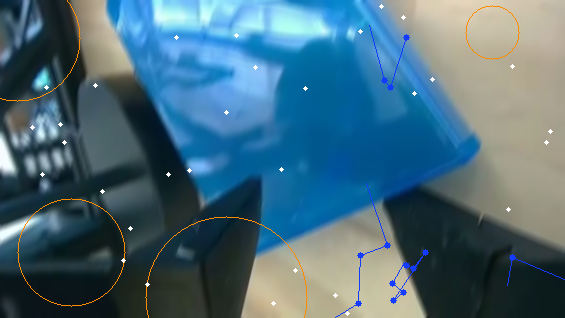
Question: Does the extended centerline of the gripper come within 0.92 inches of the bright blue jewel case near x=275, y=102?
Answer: no

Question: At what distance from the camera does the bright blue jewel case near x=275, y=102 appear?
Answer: about 4.5 inches

